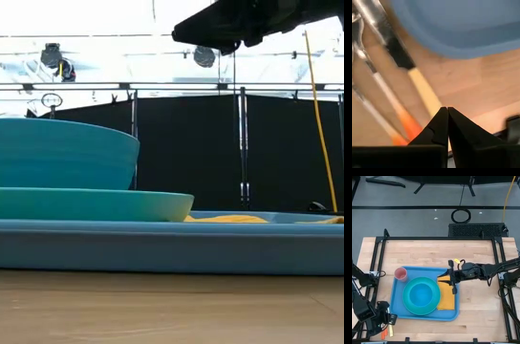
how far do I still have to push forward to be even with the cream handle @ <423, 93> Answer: 44mm ahead.
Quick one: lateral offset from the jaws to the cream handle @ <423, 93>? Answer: About 18mm left.
